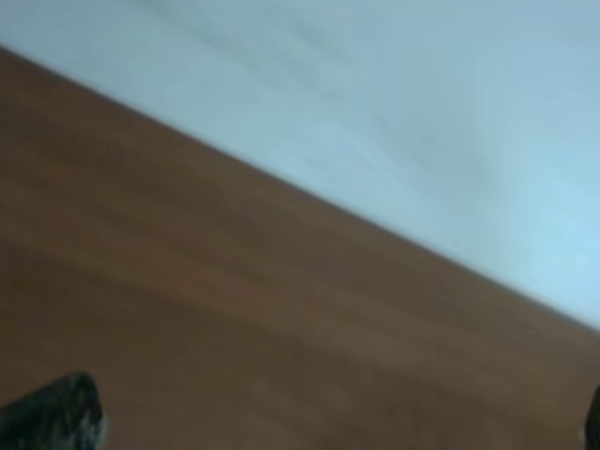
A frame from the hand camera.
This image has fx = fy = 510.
How far back from the lens is pixel (0, 102)? Answer in centimeters.
43.5
In this picture, how far from the camera is pixel (282, 375)? Answer in centimeters.
45.3
How far back from the lens is pixel (63, 72)? Answer in centimeters.
43.1
what is distance of pixel (295, 287) to the camera
Answer in centimeters.
49.6
Give the depth of pixel (231, 123) relative to the camera. Answer in centimeters.
44.2
Assess if pixel (509, 262) is at a larger distance from the camera than pixel (238, 359).
Yep
